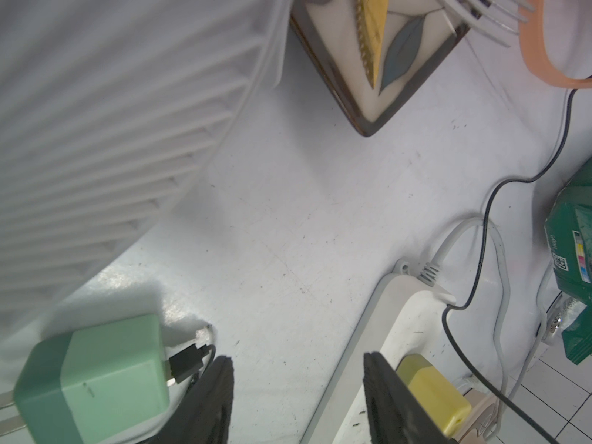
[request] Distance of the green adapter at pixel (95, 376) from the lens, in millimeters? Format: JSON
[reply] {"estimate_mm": 94}
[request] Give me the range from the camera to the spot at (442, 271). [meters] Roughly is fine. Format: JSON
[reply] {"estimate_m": 0.25}
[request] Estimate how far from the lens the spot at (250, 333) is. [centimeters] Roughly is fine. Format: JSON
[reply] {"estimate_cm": 16}
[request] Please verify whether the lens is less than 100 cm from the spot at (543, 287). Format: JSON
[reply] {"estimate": true}
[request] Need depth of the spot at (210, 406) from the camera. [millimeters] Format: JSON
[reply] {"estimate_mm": 69}
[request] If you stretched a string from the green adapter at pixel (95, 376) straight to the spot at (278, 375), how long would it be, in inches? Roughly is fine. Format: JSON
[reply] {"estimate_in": 5}
